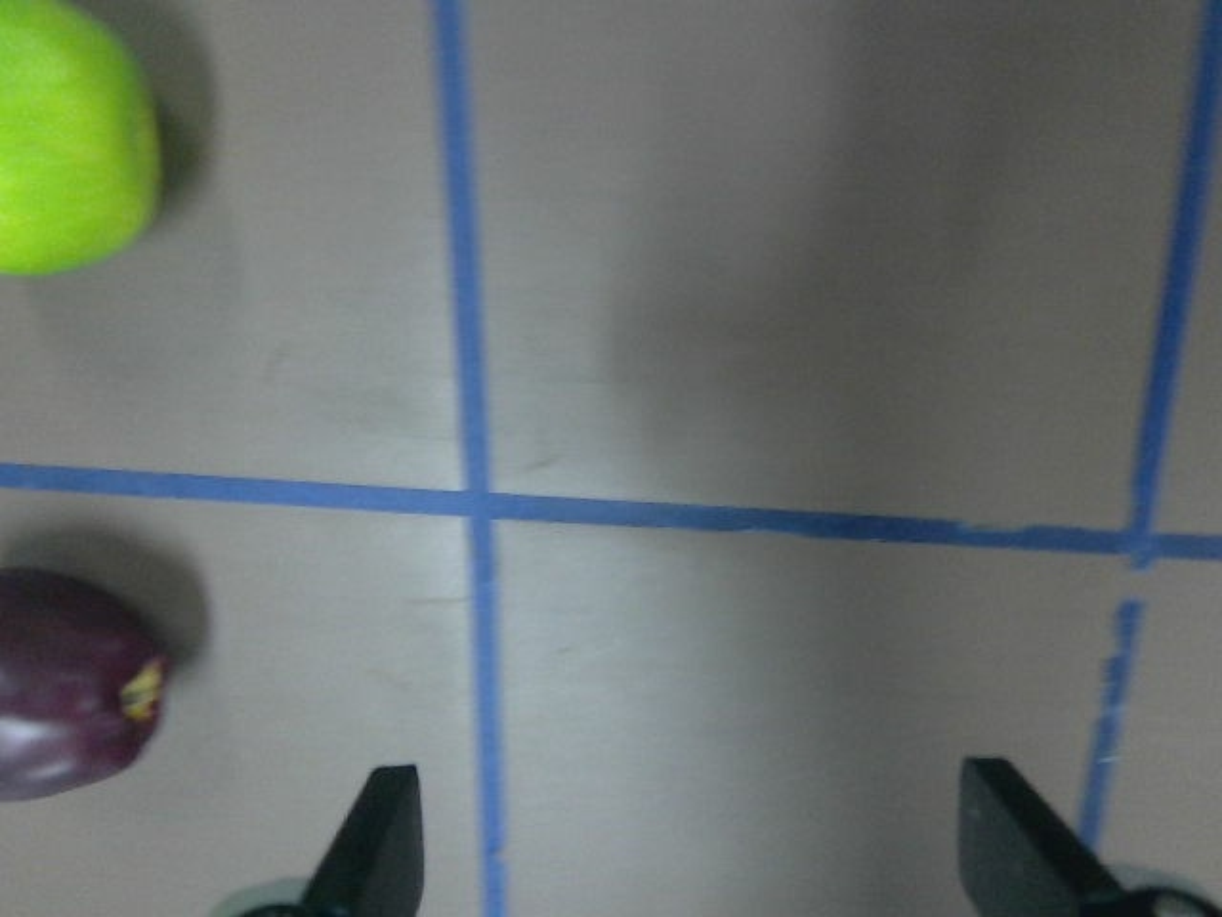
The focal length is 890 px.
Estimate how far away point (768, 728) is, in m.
0.346
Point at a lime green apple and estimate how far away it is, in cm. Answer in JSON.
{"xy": [79, 123], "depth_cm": 23.3}
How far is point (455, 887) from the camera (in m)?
0.375
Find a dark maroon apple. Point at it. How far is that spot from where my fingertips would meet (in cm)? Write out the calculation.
Where the fingertips would meet: pixel (684, 779), depth ≈ 16.0 cm
Dark maroon apple: pixel (83, 663), depth ≈ 28.9 cm
Ahead = object depth − fingertip depth = 28.9 − 16.0 = 12.9 cm
Right of the fingertips ≈ -18.7 cm
Down from the fingertips ≈ 0.9 cm
Total distance = √(ahead² + right² + down²) = √(12.9² + (-18.7)² + 0.9²) = 22.7 cm
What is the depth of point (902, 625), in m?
0.330
